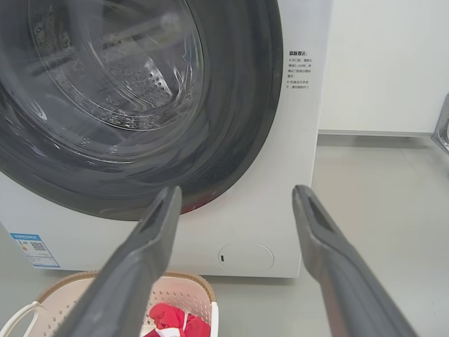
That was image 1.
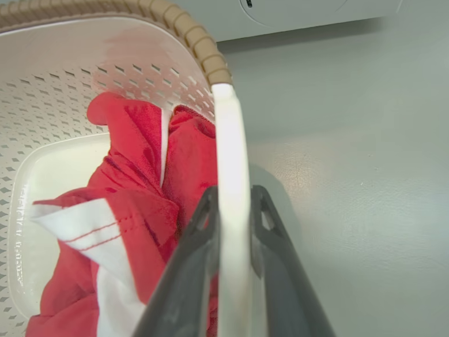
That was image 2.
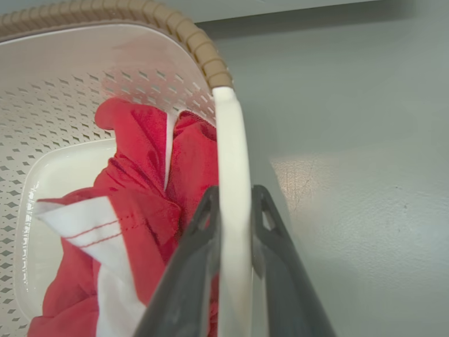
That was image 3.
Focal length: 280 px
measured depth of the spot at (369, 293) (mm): 206
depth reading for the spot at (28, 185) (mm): 283
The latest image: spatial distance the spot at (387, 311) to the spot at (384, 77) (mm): 194
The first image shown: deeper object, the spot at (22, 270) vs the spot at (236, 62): spot at (22, 270)
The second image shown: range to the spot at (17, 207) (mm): 287
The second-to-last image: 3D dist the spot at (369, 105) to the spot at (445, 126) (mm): 62
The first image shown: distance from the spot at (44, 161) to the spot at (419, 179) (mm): 1069
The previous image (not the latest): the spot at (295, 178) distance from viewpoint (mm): 244
